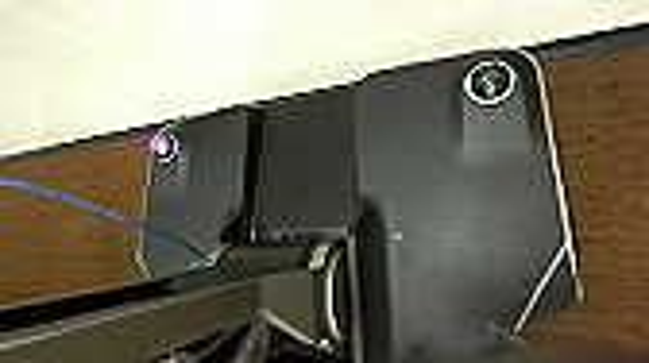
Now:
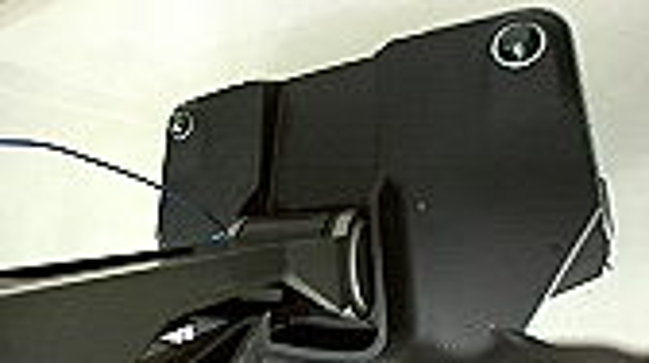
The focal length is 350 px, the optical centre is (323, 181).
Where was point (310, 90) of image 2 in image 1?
[294, 116]
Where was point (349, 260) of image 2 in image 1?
[326, 293]
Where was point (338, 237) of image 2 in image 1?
[314, 269]
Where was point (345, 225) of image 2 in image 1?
[322, 257]
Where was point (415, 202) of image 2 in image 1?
[392, 233]
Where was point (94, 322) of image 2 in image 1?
out of view
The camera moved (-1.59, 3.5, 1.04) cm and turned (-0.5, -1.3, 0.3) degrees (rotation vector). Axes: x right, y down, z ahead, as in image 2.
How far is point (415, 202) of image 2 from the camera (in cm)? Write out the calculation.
Match in image 1: (392, 233)
Lens distortion: small
Corrected for the turn = (392, 233) rotated by (0.5, 1.3, -0.3) degrees = (400, 230)
Shift in y = 230 − 202 = 28 px
Pixels from centre = 230 − 181 = 49 px
Depth = (focal length × move down − pixels from centre × move ahead) / shift = (350 × 3.5 − 49 × 1.04) / 28 = (1225 − 50.96) / 28 = 1174.04 / 28 = 41.9 cm
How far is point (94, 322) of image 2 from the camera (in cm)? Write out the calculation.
Match in image 1: out of view, so can't triangulate
Depth ≈ 16.1 cm
